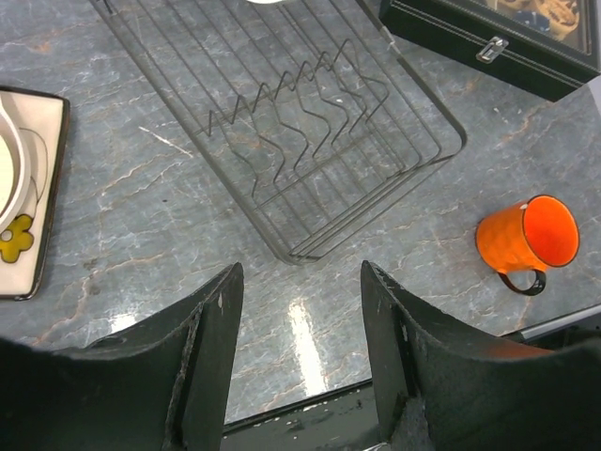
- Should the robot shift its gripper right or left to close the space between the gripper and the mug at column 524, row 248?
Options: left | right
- right
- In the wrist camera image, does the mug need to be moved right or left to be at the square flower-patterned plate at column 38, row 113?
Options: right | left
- left
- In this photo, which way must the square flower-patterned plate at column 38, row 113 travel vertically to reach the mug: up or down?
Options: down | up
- down
